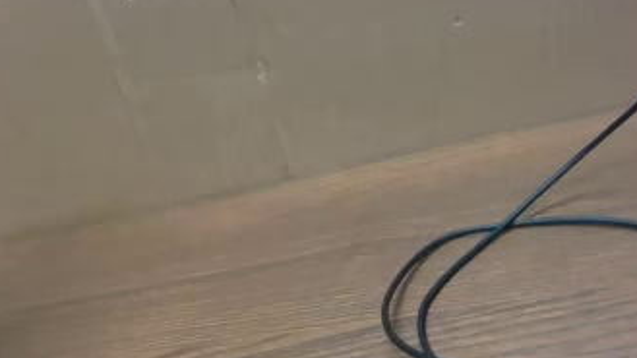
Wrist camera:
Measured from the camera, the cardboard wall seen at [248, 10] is 597 millimetres away.
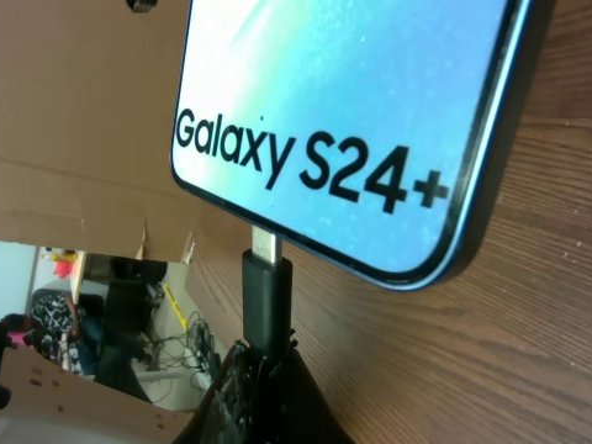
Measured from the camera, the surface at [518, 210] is 319 millimetres away.
